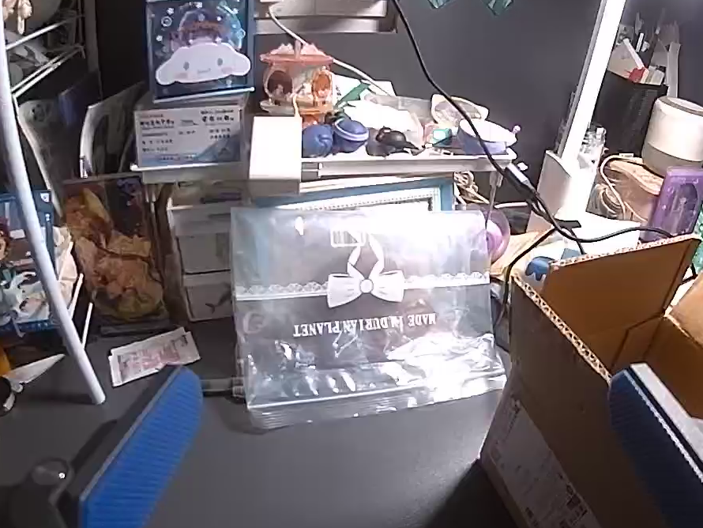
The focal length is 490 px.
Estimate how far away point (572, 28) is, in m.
0.609
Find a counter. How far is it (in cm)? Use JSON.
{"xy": [329, 522], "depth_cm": 28.4}
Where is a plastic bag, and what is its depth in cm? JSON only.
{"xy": [365, 305], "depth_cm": 40.1}
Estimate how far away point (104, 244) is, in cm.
37.1
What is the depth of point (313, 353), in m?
0.376
